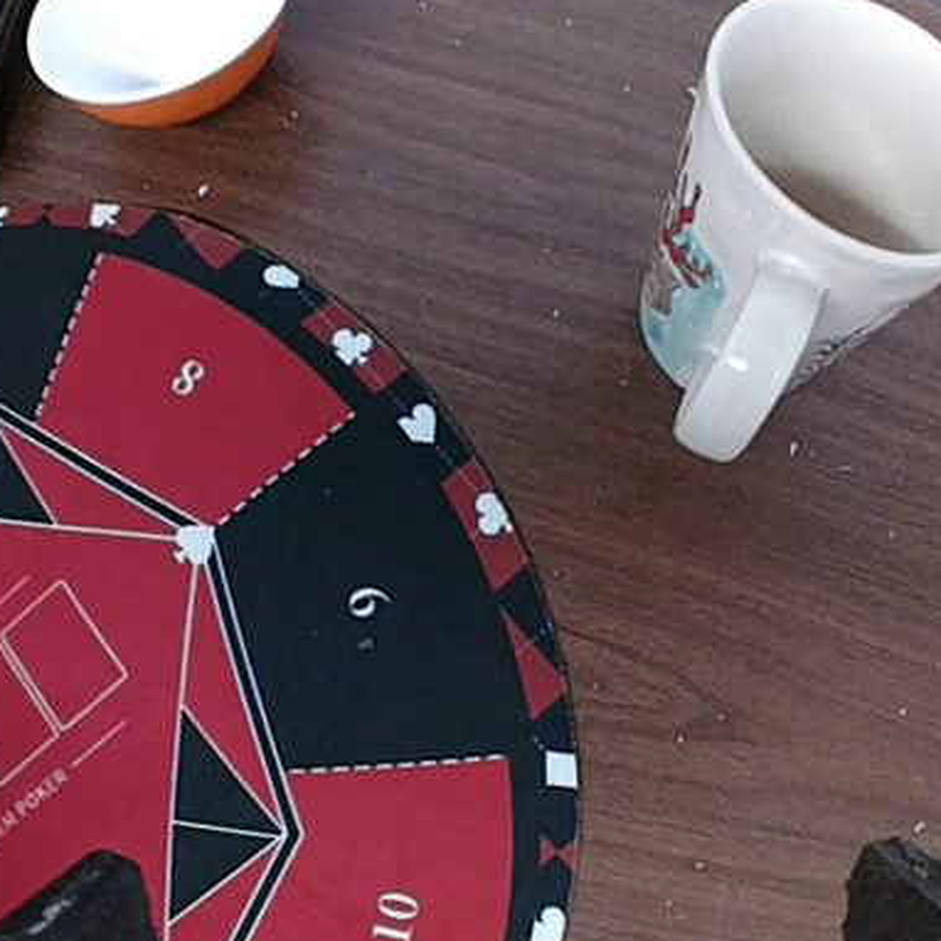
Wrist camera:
### Seen from the camera, to align the gripper with the white mug seen at [846, 163], should I move the white mug seen at [846, 163] right or left?
left

### Measured horizontally, which side edge of the photo is a shorter distance from the orange bowl seen at [156, 28]: left or right?
left

### If the orange bowl seen at [156, 28] were pushed sideways toward the image's middle, would it go left or right?
right

